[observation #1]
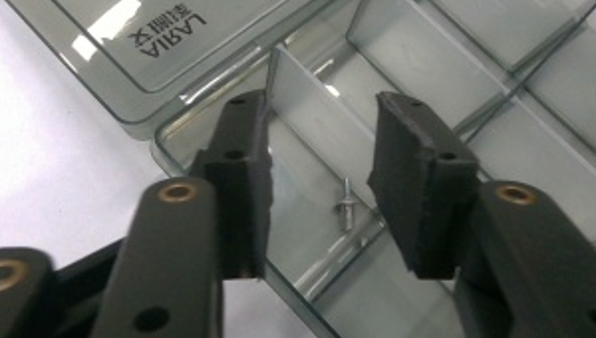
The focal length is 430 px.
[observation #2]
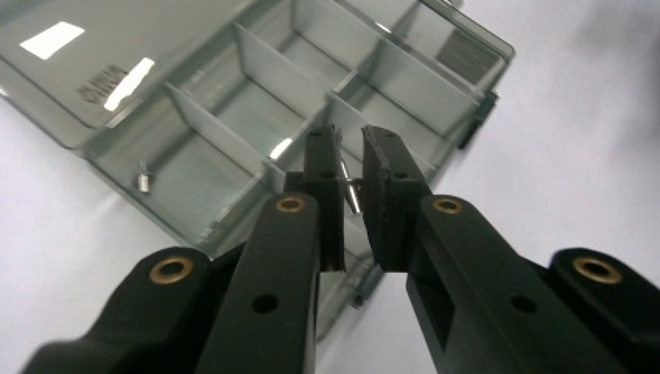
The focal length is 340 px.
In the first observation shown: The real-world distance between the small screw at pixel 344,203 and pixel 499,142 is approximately 6 centimeters.
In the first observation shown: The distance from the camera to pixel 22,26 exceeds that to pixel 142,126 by 4 centimeters.
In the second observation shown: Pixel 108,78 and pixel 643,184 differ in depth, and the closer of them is pixel 108,78.
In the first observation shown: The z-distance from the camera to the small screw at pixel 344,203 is 17 centimeters.
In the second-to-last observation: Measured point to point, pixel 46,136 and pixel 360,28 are 13 centimeters apart.
